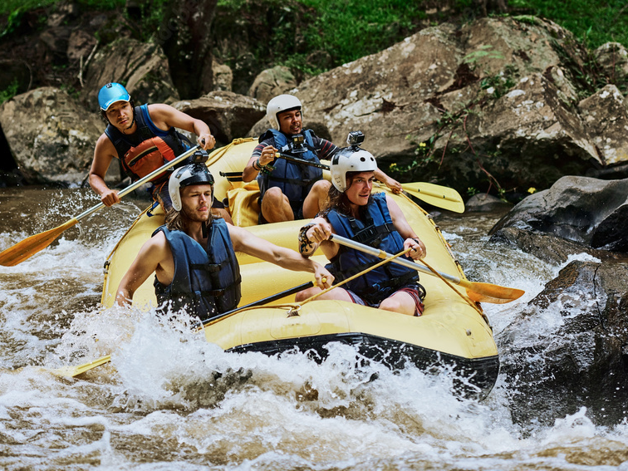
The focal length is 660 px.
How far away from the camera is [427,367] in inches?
114

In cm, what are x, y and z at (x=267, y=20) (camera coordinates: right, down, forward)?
(-83, -380, 1167)

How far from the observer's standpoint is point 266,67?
11207 millimetres

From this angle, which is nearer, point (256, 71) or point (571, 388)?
point (571, 388)

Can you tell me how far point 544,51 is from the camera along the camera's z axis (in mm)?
8648

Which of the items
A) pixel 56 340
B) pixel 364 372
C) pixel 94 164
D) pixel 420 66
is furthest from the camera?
pixel 420 66

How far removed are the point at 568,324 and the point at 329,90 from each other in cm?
583

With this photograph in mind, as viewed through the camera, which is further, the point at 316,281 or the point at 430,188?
the point at 430,188

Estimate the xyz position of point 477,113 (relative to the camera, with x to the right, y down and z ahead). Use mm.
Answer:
(1912, -1434, 7894)

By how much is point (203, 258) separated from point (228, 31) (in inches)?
344

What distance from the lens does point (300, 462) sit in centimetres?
258

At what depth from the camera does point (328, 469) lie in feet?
8.34

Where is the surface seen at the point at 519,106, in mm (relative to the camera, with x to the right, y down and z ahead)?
(2337, -1467, 7682)

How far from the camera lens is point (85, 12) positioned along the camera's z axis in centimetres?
1246

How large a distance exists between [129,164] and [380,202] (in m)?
2.27

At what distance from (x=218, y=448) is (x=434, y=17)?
31.5 ft

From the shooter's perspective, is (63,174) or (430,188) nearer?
(430,188)

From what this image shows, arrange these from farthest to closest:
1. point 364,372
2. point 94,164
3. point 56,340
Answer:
point 94,164
point 56,340
point 364,372

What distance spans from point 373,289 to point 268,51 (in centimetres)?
880

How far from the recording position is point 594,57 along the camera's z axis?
361 inches

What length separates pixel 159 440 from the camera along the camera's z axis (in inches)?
107

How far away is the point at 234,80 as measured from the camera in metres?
11.0

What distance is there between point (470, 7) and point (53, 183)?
6804 millimetres
